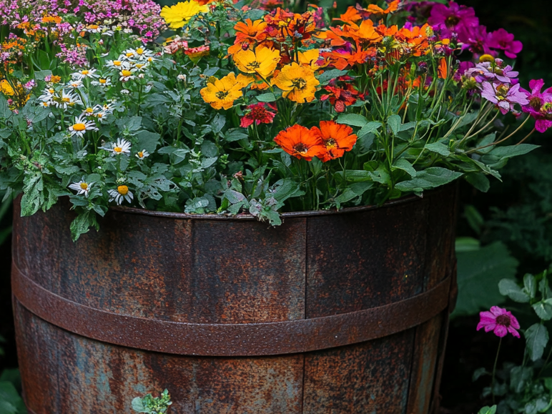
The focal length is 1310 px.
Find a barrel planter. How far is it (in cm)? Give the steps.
Location: (243, 328)
Opposite edges: (16, 324), (442, 332)
Apparent span = sqrt((442 - 16)**2 + (332 - 324)**2) = 426 px
Real span ~ 57.9 cm
Distance = focal length * real span / apparent span = 1310 * 57.9 / 426 = 178.0 cm
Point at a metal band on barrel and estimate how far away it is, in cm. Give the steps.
Location: (230, 333)
Opposite edges: (19, 302), (442, 310)
Apparent span = sqrt((442 - 19)**2 + (310 - 302)**2) = 423 px
Real span ~ 56.8 cm
Distance = focal length * real span / apparent span = 1310 * 56.8 / 423 = 175.9 cm
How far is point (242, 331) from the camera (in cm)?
172.8
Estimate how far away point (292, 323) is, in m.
1.734
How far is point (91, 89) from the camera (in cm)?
175.6
